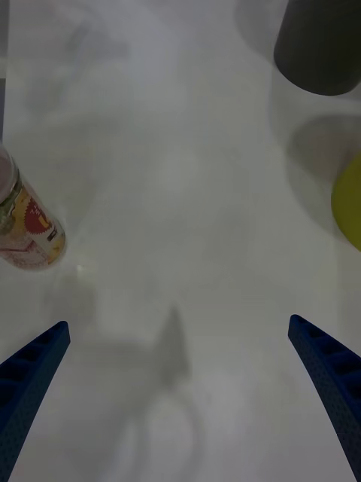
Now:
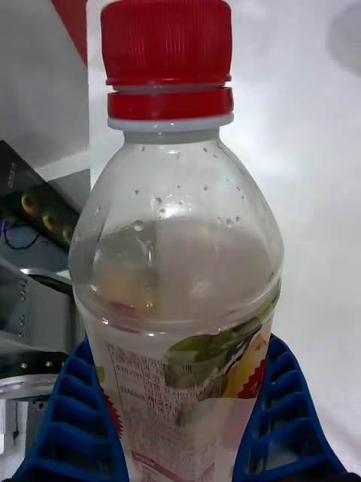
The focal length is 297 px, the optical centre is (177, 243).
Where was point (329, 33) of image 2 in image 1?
[237, 4]
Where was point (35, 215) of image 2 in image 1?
out of view
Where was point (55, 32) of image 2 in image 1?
out of view
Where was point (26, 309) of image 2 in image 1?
out of view
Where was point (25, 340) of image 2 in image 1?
out of view
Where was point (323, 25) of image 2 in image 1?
out of view
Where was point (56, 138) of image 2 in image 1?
out of view
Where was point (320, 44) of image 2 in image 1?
[229, 10]
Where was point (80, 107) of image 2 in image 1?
out of view
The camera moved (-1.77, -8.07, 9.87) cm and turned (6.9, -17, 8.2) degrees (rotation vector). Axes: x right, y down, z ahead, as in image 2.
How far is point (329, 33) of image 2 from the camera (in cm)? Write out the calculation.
In image 1: (237, 4)
Lens distortion: too large to triangulate
Depth ≈ 43.7 cm
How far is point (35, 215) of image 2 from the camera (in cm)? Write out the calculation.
In image 1: out of view, so can't triangulate
Depth ≈ 102.6 cm
